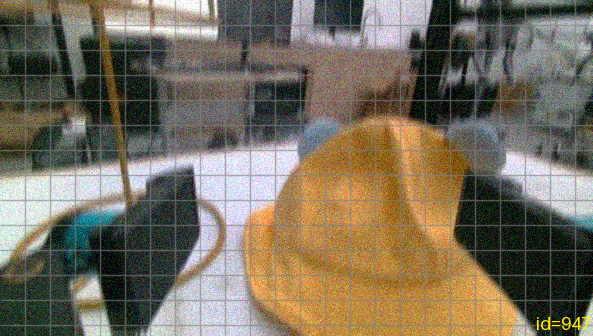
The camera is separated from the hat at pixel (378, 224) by 7.8 inches.
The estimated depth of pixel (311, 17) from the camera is 125.0 inches.
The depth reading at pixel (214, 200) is 13.0 inches.
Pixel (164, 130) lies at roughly 68.0 inches from the camera.
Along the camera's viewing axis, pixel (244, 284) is 8.5 inches out.
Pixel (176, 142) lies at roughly 91.7 inches from the camera.
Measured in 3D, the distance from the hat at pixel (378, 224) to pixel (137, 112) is 103.0 inches.
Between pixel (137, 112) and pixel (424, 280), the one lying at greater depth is pixel (137, 112).
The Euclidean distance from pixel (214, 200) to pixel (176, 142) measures 85.6 inches.
